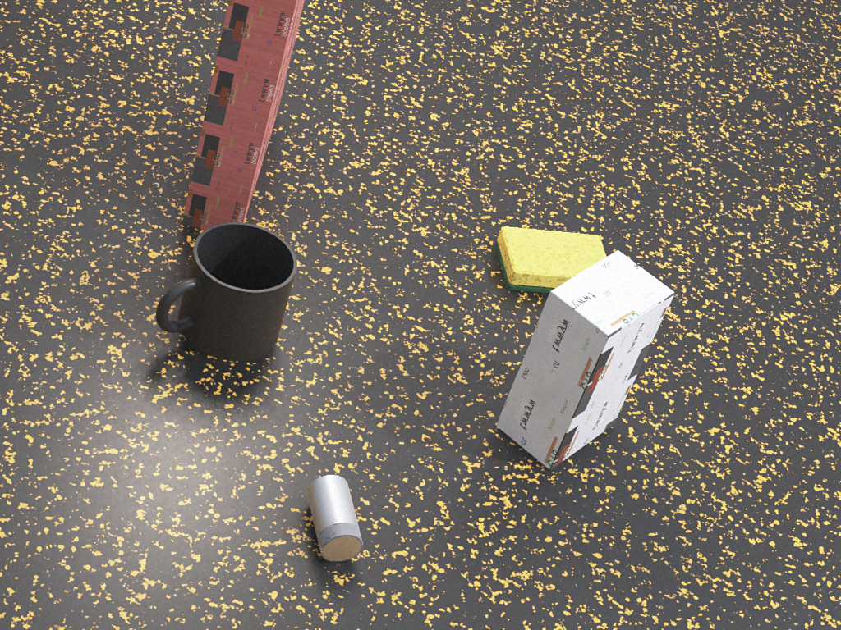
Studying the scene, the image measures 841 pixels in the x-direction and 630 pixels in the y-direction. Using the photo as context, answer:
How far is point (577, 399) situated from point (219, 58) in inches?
16.29

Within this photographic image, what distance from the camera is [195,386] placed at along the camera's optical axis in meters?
1.471

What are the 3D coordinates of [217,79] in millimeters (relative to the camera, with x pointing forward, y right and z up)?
(1510, -173, 200)

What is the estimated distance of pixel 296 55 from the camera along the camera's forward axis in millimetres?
1861

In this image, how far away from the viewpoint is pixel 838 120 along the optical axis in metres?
2.039

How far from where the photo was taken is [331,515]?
136.2 cm

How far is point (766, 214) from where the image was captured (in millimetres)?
1863

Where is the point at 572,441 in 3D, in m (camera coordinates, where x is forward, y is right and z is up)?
(1.499, 0.128, -0.107)

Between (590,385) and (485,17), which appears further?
(485,17)

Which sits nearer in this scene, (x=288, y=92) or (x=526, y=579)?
(x=526, y=579)

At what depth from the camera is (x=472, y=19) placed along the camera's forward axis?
2.000 m

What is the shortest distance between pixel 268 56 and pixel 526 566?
1.554 ft

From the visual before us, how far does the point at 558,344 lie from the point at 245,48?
1.180 ft

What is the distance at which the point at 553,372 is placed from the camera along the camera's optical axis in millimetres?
1455

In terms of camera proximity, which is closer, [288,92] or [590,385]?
[590,385]

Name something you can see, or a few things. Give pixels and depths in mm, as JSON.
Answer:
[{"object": "battery", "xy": [334, 518], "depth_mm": 1360}, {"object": "mug", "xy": [228, 308], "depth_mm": 1464}]

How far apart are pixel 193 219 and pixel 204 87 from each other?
220 mm

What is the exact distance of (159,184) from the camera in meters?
1.650
